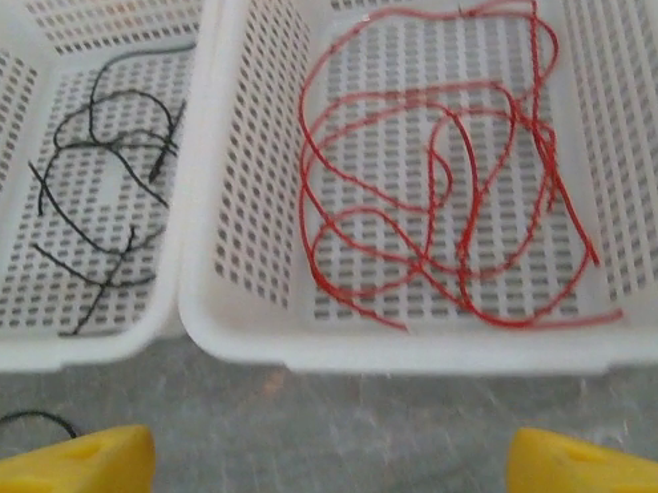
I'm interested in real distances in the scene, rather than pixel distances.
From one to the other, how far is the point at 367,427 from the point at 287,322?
0.084 metres

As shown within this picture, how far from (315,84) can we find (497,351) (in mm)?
283

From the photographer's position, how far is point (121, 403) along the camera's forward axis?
0.369 metres

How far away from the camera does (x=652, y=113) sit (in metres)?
0.276

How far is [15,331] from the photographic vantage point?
406 mm

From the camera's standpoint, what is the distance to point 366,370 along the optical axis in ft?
0.781

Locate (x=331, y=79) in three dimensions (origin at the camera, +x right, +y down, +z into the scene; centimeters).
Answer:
(0.2, -13.8, 43.1)

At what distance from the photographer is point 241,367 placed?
35.9 cm

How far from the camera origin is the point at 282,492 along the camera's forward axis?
0.322 m

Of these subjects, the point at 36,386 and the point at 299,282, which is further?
the point at 36,386

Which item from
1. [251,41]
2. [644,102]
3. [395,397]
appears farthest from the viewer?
[251,41]

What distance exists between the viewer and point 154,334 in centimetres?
26.8

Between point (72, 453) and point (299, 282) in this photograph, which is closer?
point (72, 453)

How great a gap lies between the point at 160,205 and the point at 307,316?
0.524 feet

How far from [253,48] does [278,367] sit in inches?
8.55

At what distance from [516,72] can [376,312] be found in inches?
8.39

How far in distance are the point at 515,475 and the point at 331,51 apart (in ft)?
1.338

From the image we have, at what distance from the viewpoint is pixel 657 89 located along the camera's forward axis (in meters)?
0.272

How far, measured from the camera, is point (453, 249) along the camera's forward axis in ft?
1.150

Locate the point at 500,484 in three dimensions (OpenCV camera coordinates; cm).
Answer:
(10.0, 13.8, 29.7)

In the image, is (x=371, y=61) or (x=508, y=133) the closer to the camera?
(x=508, y=133)

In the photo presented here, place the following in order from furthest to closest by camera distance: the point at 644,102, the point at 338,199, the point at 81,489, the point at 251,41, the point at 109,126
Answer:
1. the point at 109,126
2. the point at 338,199
3. the point at 251,41
4. the point at 644,102
5. the point at 81,489

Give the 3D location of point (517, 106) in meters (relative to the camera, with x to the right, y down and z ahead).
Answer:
(0.138, -0.102, 0.380)
